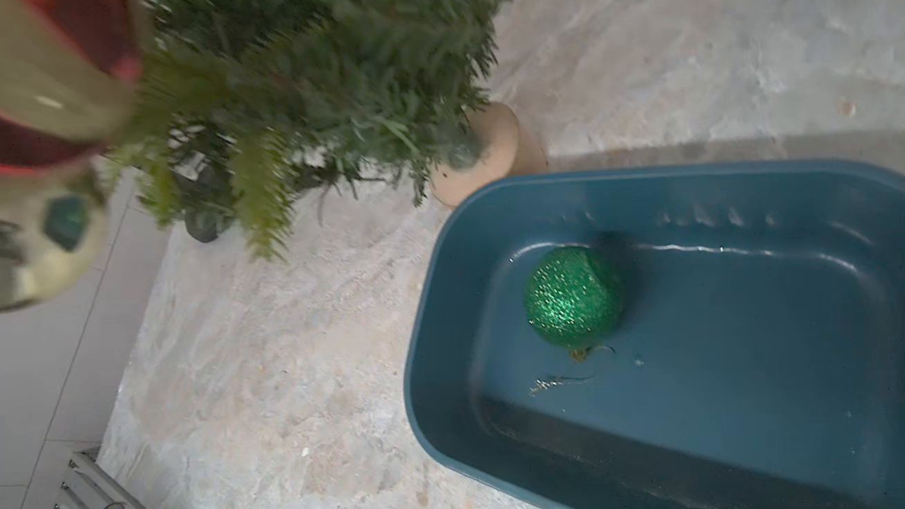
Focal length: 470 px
need width of the green ornament
I need it in centimetres. Digits only. -> 5.6
How far is the green ornament from where the picture was taken (centimetres)? Digits only. -> 26.7
